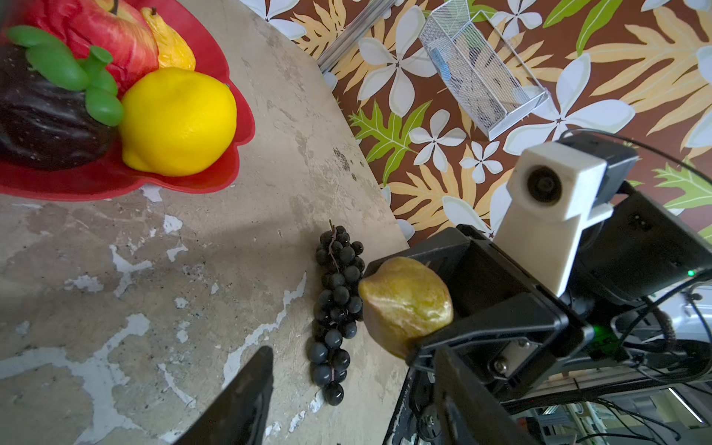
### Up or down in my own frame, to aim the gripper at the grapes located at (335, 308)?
down

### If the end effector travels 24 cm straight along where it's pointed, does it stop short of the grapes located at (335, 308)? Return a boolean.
false

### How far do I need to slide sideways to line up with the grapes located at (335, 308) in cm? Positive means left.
1.9

